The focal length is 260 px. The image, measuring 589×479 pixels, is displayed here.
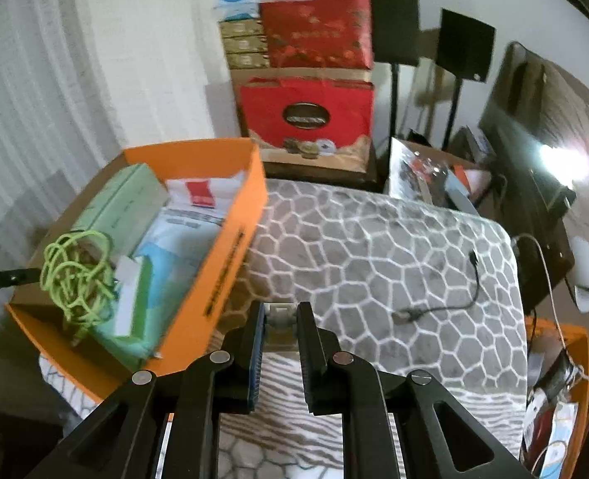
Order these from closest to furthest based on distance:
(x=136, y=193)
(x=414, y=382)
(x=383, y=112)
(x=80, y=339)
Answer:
(x=414, y=382)
(x=80, y=339)
(x=136, y=193)
(x=383, y=112)

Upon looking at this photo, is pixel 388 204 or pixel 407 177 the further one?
pixel 407 177

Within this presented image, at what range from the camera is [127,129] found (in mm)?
353

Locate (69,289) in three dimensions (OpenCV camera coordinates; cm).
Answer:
(-25.9, 5.8, 20.7)

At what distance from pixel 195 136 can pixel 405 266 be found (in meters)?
0.507

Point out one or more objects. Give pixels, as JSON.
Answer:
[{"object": "short black cable", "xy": [452, 308]}]

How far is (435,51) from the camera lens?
2.187 feet

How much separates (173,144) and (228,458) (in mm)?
367

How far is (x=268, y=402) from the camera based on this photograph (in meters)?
0.188

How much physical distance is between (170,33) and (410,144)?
2.208 feet

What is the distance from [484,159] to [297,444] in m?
0.914

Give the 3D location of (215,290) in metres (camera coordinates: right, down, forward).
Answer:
(-0.067, 0.043, 0.206)

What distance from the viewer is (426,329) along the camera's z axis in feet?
0.730

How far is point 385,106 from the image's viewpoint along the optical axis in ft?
2.935

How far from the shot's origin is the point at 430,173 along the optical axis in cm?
62.6

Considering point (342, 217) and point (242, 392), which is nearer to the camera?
point (242, 392)

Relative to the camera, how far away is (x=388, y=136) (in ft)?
3.230

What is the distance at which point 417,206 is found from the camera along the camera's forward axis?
1.079ft
